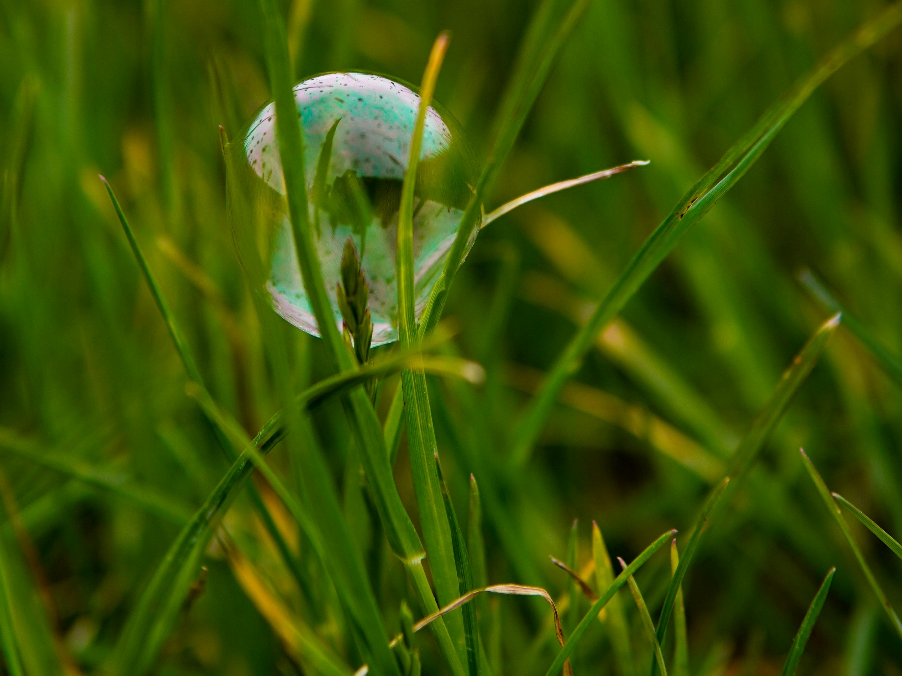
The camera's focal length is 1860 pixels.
How much distance lies between the teal colored bubble film near x=351, y=195 and the curved grass blade near x=291, y=115, point to point? 0.023 m
For the log: distance between the spot at x=530, y=596 and the spot at x=231, y=335? 0.065 m
camera to the spot at x=231, y=335 longer than camera to the curved grass blade near x=291, y=115? Write 1 for yes and 0 for no. 1
I need to know: is the spot at x=330, y=113 nearer the camera than the spot at x=530, y=596 is? Write 1 for yes and 0 for no. 1
Q: distance between the spot at x=260, y=178 and the spot at x=330, y=113? 0.013 m
Need depth of the teal colored bubble film from the camera. 0.237 m
The spot at x=260, y=178 is how far from the camera? 0.236 m
